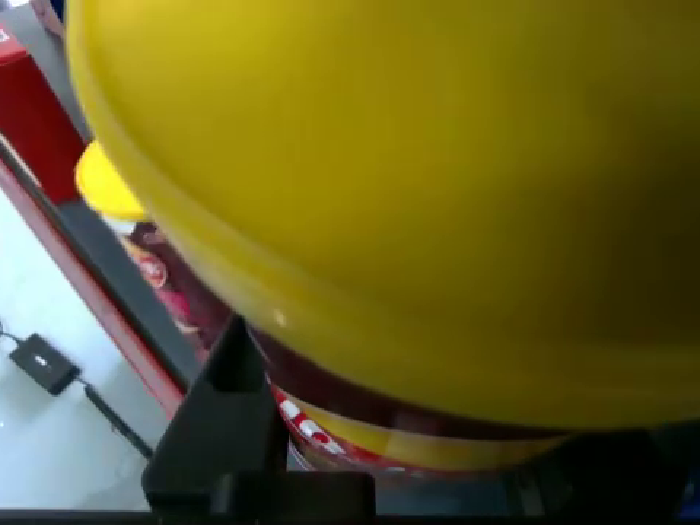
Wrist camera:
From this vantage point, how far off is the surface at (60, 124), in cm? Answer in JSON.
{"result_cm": 42.3}
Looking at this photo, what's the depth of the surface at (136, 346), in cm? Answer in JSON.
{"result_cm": 40.4}
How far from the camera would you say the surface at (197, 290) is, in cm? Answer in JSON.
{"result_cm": 23.8}
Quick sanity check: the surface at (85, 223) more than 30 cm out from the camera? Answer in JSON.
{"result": true}
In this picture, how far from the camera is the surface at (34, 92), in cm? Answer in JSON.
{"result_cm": 39.3}
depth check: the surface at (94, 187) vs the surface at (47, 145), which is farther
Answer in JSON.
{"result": "surface at (47, 145)"}
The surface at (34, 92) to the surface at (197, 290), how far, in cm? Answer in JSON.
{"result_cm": 28.9}
